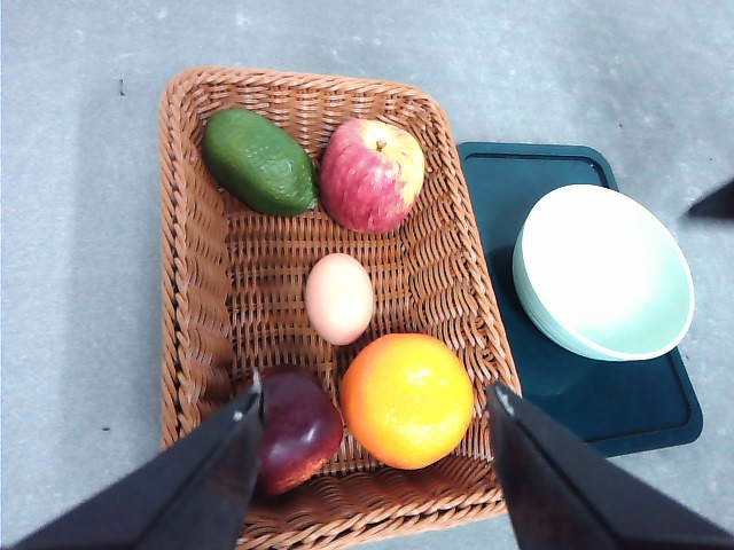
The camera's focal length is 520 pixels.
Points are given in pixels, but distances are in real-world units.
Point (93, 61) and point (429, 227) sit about 28.7 centimetres from each other.
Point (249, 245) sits 36.0 centimetres from the camera.
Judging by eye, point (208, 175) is 35.4 centimetres from the camera.
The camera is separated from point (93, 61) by 40.1 centimetres.
